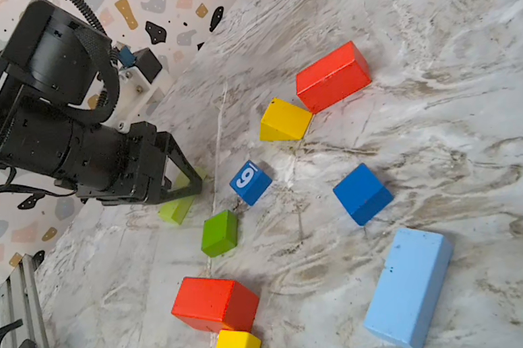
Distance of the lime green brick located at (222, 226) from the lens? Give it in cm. 40.0
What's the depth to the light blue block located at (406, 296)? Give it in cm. 24.8
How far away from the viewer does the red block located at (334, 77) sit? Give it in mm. 398
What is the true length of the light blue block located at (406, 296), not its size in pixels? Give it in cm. 6.1
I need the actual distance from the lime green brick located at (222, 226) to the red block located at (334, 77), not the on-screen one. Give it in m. 0.157
